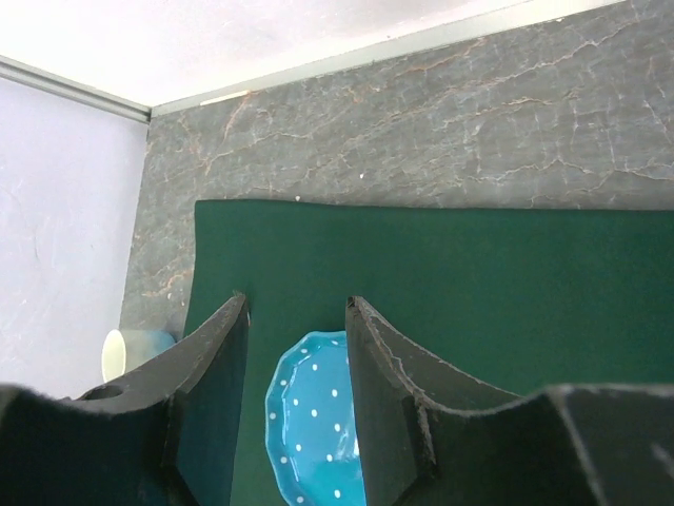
I want to know how far the point at column 428, row 23 is from the camera. In cm, please.
45.8
Checking: how far is the point at column 85, row 114 from my camera right now? In cm, please.
84.5
Is the distance from the camera to the point at column 405, row 151 smaller than the distance from the camera to the point at column 268, row 245? Reply YES or NO.
YES
What's the 3D distance the point at column 71, row 236 to the point at column 268, row 245? In cm, please.
52.4
Tell me if the point at column 71, row 236 is nearer to the camera than 210 centimetres. Reply YES or NO.
YES
Does the camera see the point at column 667, row 394 at a greater distance than the point at column 482, row 247? Reply YES or NO.
NO
